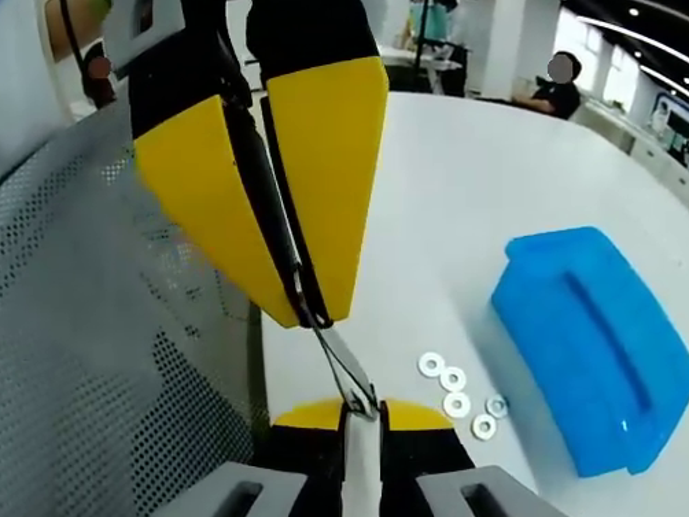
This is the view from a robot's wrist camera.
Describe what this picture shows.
Yellow-tipped gripper fingers hold a thin metal item above a white table with a blue plastic container and several metal washers, next to a grey perforated surface, with a person sitting in the background.
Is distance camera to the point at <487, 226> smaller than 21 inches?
yes
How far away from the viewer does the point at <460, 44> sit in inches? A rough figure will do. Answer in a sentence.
From where the picture was taken, the point at <460, 44> is about 54 inches away.
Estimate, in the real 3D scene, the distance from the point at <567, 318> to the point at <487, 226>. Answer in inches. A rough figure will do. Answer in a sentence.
The actual distance between the point at <567, 318> and the point at <487, 226> is close to 5 inches.
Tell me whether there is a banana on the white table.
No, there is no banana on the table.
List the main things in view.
Yellow and black gripper fingers, thin metal item, washers, blue container, white table, grey perforated surface, seated person
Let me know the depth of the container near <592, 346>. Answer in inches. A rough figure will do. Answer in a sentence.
The z-distance from the camera to the container near <592, 346> is 6 inches.
